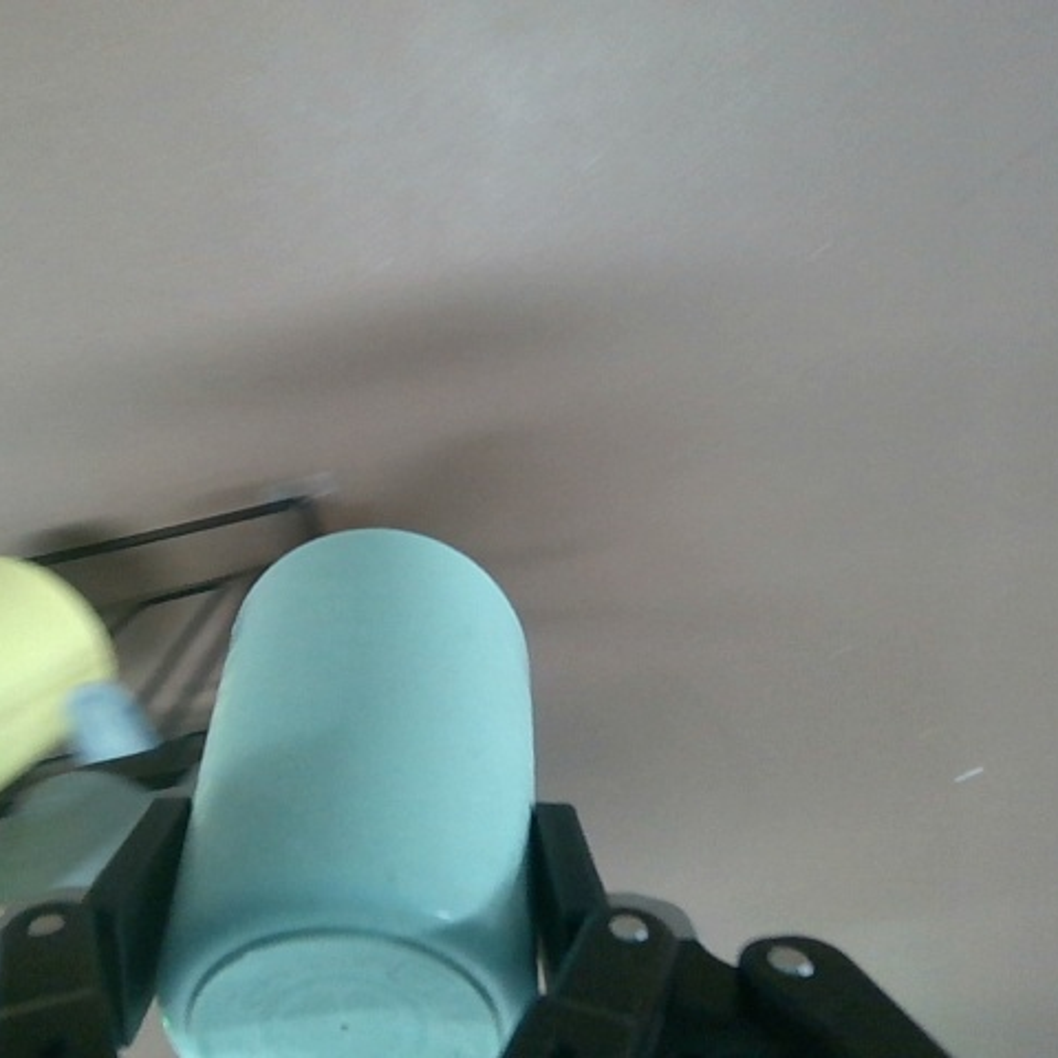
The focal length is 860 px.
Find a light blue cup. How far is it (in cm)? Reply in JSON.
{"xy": [353, 920], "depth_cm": 11.7}
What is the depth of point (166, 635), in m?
0.405
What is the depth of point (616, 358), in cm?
35.5
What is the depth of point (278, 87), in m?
0.323
